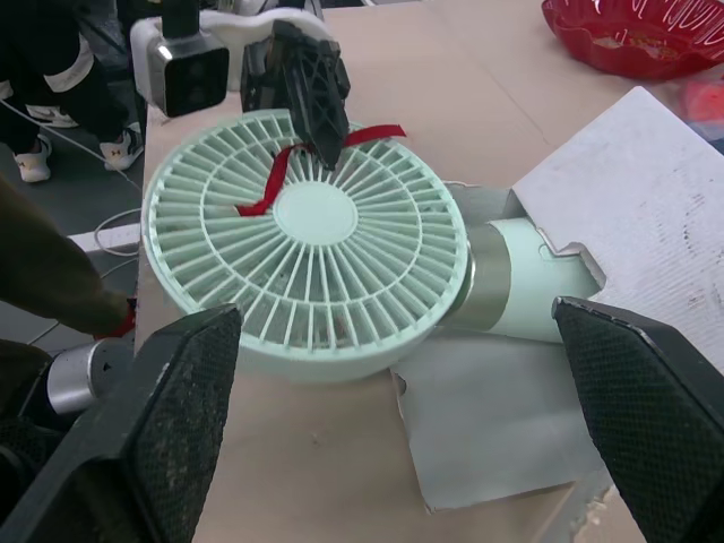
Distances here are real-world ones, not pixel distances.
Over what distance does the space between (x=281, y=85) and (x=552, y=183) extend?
16.0 cm

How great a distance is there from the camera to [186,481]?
0.219 ft

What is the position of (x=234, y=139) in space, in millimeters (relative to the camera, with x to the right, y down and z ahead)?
(-60, -62, 208)

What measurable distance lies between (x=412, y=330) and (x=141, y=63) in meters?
0.189

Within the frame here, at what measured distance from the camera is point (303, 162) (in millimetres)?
214

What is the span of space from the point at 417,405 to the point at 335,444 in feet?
0.171

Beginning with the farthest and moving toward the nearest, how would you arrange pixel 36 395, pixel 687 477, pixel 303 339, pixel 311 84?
pixel 36 395 → pixel 311 84 → pixel 303 339 → pixel 687 477

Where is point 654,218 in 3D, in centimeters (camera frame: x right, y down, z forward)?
(14.0, -2.6, 21.1)

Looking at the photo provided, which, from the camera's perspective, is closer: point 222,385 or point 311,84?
point 222,385

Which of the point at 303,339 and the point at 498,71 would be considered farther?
the point at 498,71

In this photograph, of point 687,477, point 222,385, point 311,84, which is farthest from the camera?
point 311,84

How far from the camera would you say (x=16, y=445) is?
0.975 feet

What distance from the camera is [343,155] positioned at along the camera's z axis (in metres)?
0.221

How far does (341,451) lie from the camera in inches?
9.54

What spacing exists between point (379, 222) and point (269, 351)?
8.1 centimetres

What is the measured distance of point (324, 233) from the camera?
191mm

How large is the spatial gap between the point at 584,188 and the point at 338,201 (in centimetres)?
13.5

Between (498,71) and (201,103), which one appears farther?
(498,71)

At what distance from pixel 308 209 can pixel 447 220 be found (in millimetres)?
63

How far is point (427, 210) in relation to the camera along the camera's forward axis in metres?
0.209

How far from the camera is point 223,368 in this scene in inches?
3.39

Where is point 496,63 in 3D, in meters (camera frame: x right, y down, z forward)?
(0.156, -0.246, 0.522)

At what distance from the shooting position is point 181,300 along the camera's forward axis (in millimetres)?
153
